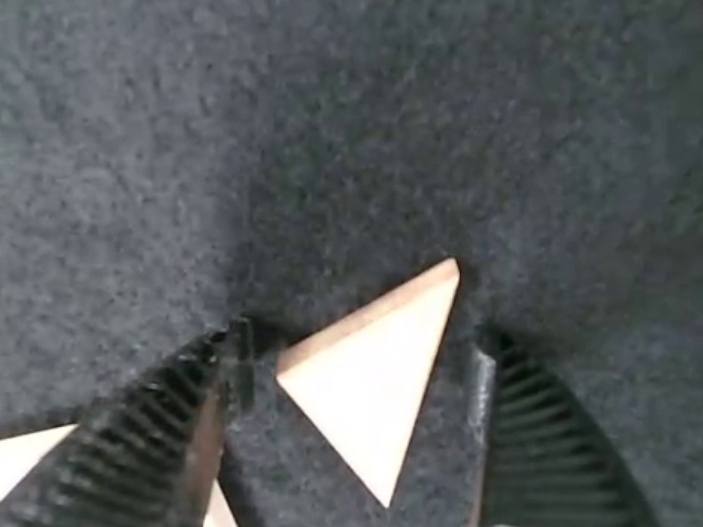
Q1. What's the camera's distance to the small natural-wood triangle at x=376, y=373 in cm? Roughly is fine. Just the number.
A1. 12

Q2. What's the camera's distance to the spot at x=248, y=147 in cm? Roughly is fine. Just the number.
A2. 10

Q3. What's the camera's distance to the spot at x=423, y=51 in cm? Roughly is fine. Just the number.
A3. 9

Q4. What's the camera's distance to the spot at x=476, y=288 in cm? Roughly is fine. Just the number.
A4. 11

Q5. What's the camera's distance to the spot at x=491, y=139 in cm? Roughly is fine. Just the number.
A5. 10

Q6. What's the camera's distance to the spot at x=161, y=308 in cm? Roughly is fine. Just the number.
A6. 11

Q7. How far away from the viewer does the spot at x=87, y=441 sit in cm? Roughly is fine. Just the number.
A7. 9

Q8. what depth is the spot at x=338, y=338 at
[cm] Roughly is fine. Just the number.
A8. 11

